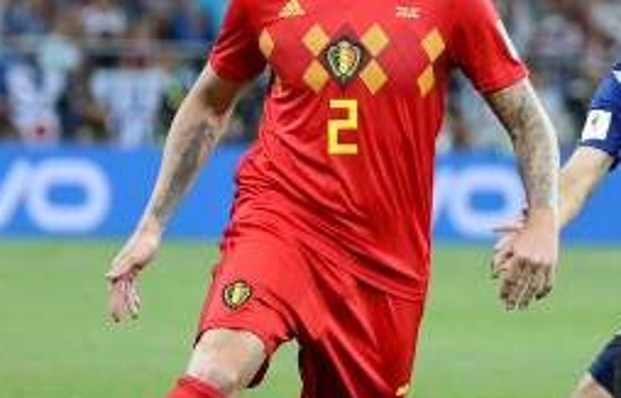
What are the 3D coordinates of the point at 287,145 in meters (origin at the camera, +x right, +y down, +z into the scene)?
(-0.07, -0.15, 14.68)

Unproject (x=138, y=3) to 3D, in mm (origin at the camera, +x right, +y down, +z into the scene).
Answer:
(-1888, -2143, 57394)

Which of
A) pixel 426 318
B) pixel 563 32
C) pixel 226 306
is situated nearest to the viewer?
pixel 226 306

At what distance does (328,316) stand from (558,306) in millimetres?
26990

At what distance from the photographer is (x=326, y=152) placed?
47.6 ft

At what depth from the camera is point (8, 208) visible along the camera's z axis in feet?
178

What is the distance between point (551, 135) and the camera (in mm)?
14676

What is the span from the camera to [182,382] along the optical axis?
13.8 m

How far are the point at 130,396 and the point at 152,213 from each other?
13697 millimetres

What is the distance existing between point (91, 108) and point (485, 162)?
4.24 meters

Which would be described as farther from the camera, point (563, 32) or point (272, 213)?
point (563, 32)

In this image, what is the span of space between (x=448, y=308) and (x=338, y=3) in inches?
1036

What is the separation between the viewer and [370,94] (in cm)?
1448

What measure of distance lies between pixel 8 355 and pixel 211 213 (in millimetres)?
22617

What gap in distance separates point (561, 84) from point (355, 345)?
42004mm

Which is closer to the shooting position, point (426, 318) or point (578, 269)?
point (426, 318)

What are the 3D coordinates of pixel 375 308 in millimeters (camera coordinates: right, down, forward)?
(180, 305, 14492)

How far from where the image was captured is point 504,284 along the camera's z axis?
45.7 ft

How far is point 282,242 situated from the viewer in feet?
47.0

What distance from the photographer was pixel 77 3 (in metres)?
57.3

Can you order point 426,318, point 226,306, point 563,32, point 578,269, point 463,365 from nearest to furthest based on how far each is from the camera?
point 226,306
point 463,365
point 426,318
point 578,269
point 563,32

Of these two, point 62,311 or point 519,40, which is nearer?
point 62,311

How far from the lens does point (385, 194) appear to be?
14525 mm
